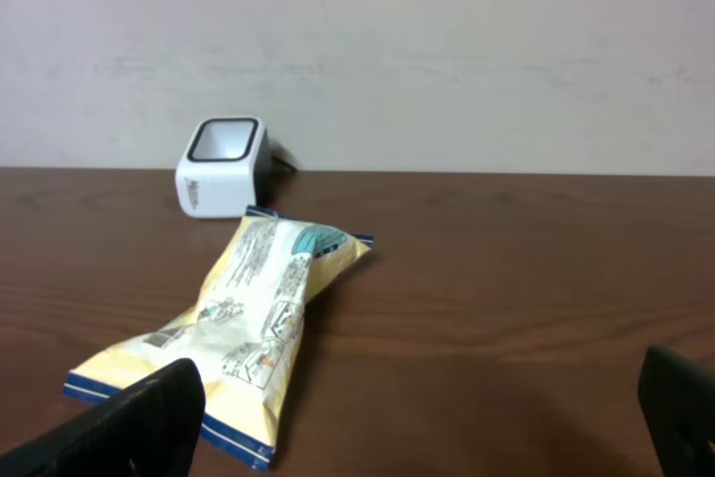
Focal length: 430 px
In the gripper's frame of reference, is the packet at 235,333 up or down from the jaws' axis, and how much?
Down: 0.104 meters

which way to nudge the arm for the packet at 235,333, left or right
Left

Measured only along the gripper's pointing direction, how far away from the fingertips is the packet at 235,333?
0.159 meters

